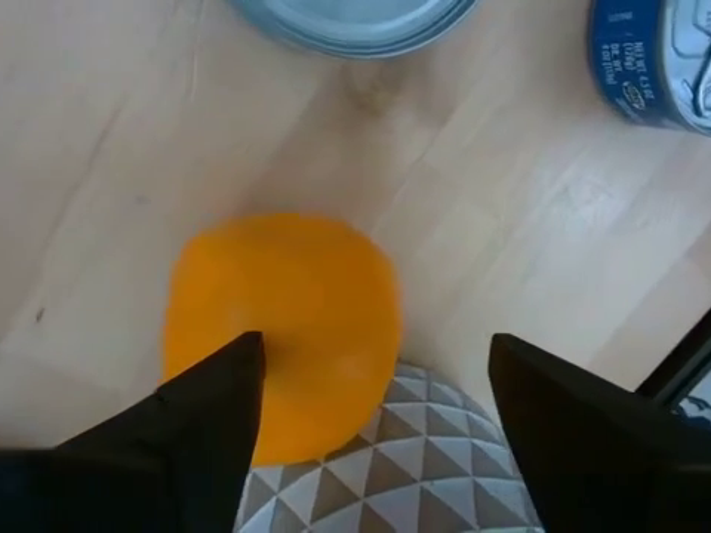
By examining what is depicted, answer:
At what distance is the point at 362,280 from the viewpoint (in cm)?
12.0

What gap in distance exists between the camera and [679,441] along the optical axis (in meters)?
0.063

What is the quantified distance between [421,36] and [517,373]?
11.2cm

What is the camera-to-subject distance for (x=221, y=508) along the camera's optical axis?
0.255ft

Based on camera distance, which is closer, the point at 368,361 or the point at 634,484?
the point at 634,484

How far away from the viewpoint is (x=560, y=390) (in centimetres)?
7.9

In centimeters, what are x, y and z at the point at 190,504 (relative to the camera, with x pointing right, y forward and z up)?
(-2.3, 6.6, -3.3)

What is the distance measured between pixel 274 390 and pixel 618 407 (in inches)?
2.75

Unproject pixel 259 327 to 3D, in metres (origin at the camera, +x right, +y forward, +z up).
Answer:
(-0.023, 0.112, -0.015)

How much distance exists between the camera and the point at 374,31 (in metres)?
0.150

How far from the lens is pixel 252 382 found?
0.092 metres

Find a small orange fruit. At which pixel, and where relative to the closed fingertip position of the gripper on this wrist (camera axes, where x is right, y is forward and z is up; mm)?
[286, 326], offset (-20, 3, 6)

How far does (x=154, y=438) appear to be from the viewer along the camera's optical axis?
60 millimetres

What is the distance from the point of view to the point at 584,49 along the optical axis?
0.180 metres

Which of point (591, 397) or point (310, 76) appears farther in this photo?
point (310, 76)

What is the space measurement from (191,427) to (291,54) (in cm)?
12.7

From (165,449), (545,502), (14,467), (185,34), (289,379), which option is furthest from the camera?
(185,34)

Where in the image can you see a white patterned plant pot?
[434,459]

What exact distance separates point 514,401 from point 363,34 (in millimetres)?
116
